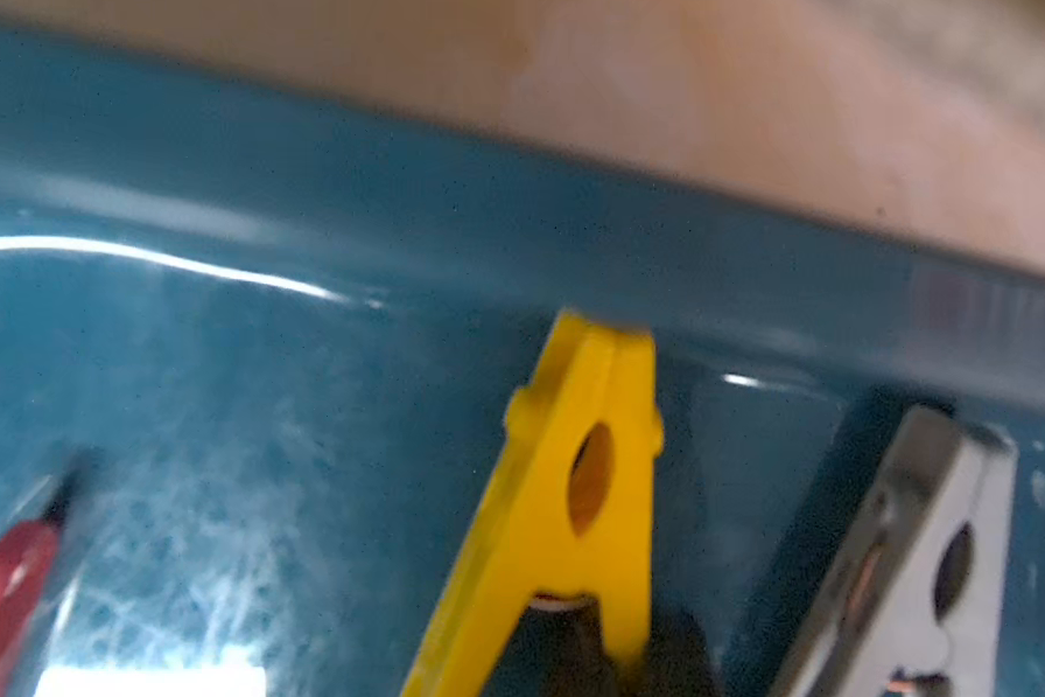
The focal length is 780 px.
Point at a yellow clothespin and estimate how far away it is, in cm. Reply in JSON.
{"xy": [559, 549], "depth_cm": 8.2}
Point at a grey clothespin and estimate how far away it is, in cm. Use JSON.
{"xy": [911, 634], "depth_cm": 9.5}
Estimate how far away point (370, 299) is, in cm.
9.0
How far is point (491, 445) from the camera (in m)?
0.095
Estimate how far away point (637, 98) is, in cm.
9.9
